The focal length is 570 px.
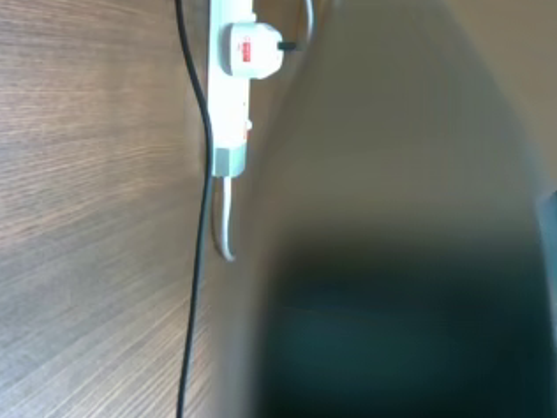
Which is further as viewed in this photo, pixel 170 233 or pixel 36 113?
pixel 170 233

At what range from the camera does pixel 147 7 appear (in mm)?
428

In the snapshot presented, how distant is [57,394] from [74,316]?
0.158 ft

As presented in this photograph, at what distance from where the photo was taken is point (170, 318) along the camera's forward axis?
534mm

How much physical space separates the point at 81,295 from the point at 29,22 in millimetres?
175

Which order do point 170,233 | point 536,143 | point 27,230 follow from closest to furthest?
point 27,230, point 170,233, point 536,143

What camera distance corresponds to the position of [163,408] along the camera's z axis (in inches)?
3.03

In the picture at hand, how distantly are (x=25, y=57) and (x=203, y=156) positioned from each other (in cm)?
24.1

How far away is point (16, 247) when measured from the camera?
0.342 metres

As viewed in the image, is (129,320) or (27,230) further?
(129,320)

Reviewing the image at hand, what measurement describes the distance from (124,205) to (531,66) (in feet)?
2.193

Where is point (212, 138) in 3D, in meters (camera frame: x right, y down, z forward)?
(-0.060, -0.067, 0.558)

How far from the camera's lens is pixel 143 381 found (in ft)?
1.655

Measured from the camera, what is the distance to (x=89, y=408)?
43.3 cm

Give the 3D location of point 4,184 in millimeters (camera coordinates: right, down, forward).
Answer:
(-140, -14, 326)

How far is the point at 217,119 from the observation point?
0.553 meters

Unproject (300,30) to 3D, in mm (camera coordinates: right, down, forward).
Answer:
(32, -251, 800)

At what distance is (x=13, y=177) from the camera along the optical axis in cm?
33.1

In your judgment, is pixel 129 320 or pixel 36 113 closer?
pixel 36 113

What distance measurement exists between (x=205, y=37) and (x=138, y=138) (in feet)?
0.435

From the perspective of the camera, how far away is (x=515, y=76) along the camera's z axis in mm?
836

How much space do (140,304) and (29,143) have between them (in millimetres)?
182

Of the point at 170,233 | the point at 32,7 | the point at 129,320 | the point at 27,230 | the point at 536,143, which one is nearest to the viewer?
the point at 32,7
